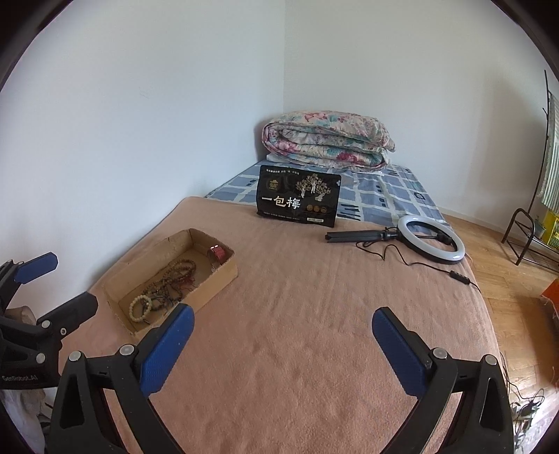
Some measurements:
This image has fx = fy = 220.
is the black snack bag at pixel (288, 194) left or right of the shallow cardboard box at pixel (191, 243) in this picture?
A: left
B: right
B

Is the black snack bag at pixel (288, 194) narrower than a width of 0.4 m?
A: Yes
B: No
A

